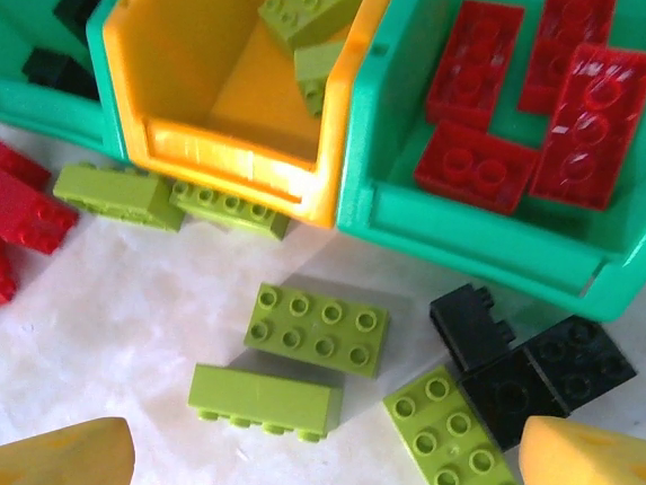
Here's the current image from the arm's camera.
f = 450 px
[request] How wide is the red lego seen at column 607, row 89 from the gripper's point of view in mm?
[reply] 32 millimeters
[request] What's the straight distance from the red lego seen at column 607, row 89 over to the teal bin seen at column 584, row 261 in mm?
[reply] 77 millimeters
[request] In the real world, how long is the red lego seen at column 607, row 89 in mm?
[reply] 63 millimeters
